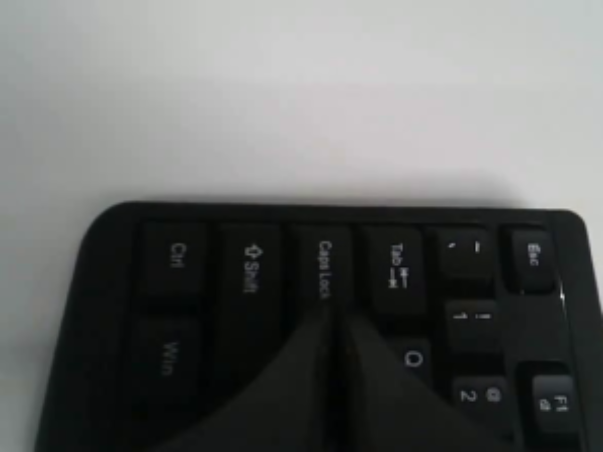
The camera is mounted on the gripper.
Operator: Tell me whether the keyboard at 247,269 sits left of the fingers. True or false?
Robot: true
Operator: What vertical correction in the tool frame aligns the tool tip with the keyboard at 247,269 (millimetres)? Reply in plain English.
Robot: Relative to where the jaws point in the wrist view, the keyboard at 247,269 is 18 mm up.
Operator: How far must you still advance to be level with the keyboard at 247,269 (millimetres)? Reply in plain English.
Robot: Along the tool axis, the keyboard at 247,269 sits beyond the tool tip by 16 mm.
